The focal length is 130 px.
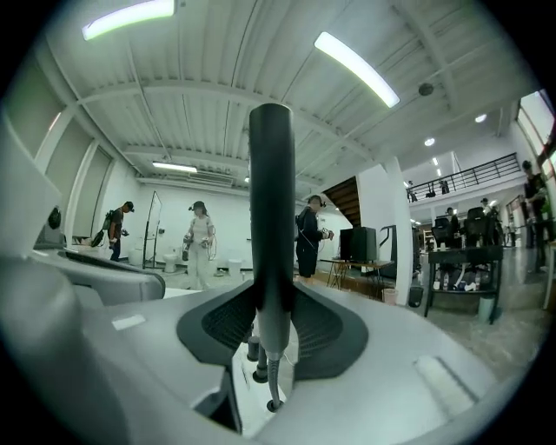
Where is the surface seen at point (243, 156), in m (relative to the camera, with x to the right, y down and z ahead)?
(-0.798, -1.490, 2.858)

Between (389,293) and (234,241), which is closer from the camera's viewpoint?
(389,293)

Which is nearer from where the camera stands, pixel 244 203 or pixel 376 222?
pixel 376 222

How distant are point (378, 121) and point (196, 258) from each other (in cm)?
372.5

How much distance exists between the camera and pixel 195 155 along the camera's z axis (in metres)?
2.545

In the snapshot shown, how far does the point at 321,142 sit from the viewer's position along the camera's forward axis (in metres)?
2.254

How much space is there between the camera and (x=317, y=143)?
2.316 metres

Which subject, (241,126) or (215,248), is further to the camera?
(215,248)

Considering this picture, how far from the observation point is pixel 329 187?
355.7 cm

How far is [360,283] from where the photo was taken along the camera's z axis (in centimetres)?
221.6

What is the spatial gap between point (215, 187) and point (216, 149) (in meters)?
1.373

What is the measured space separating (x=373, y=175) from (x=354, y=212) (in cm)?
160.8

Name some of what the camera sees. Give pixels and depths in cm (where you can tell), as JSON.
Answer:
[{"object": "railed mezzanine", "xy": [466, 178]}, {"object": "monitor", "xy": [360, 243], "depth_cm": 165.7}]

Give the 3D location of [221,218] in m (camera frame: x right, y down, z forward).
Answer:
(-1.789, -0.053, 3.961)

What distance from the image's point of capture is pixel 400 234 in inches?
68.18

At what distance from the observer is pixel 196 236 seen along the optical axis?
75.55 inches

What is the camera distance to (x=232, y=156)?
2.845 metres

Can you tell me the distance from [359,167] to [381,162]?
1.636 ft
